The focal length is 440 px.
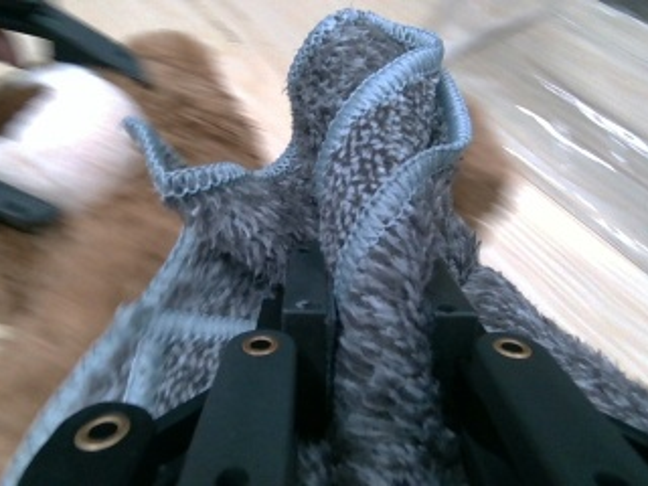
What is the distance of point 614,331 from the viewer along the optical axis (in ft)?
0.741

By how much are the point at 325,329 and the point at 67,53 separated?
15.2cm

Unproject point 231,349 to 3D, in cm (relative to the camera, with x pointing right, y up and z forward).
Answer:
(-1.5, -1.7, 7.0)

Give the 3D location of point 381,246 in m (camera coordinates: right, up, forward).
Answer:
(0.011, -0.001, 0.081)

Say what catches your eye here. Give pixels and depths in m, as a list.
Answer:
- grey cloth (373, 152): 0.088 m

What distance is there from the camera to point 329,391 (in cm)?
7.9

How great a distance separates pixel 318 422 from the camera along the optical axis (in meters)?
0.078

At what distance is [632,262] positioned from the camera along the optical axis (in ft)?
0.823

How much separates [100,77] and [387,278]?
0.455ft

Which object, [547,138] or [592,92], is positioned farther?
[592,92]

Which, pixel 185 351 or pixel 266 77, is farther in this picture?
pixel 266 77

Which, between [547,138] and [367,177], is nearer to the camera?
[367,177]

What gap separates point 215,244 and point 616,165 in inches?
11.51

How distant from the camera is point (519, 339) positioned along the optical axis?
0.240 feet

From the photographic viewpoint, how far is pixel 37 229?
143mm

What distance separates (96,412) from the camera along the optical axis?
60 millimetres

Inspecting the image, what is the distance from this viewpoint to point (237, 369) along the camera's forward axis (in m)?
0.065

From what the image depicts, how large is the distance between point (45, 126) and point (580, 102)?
35.1 cm
